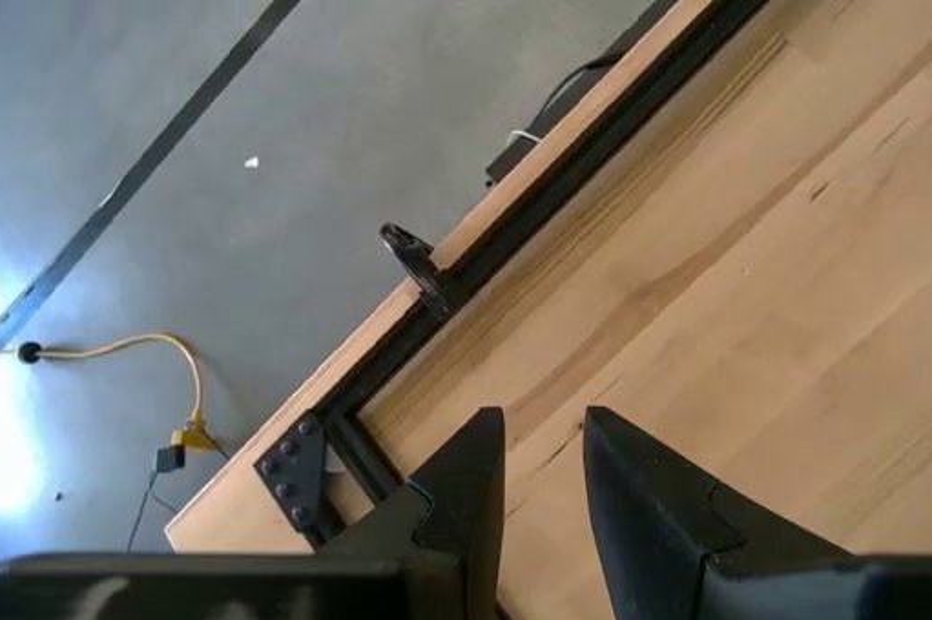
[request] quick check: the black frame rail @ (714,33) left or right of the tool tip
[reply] right
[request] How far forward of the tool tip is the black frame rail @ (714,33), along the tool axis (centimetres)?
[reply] 31.7 cm
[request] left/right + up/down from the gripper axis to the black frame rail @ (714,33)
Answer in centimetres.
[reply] right by 12.6 cm / up by 10.7 cm
